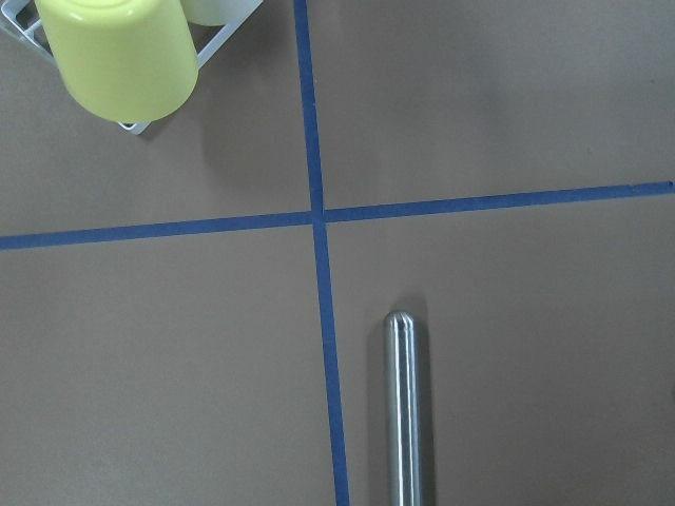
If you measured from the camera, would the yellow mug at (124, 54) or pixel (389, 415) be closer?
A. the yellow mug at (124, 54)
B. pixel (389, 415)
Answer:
A
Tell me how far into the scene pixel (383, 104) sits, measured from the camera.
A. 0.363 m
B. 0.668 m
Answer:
A
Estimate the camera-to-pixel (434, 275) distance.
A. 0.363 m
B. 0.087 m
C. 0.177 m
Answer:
A
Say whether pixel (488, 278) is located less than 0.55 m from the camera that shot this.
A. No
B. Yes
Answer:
B
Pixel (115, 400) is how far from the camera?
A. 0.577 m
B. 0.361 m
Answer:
B
